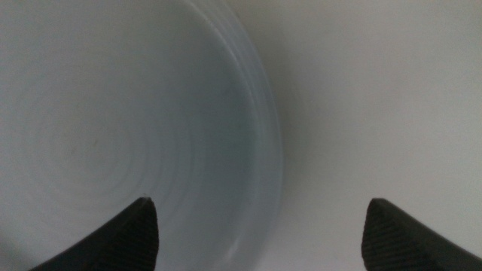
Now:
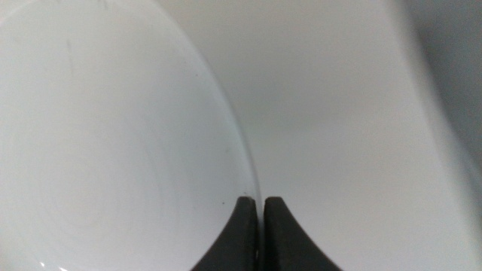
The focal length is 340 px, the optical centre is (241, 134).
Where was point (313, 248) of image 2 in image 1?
on the gripper
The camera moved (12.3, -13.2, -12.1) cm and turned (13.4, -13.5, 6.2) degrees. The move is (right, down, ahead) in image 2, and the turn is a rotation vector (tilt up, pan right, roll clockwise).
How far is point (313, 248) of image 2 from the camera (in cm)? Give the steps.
Match in image 1: it moves with the camera, so can't triangulate
Estimated depth ≈ 8.3 cm
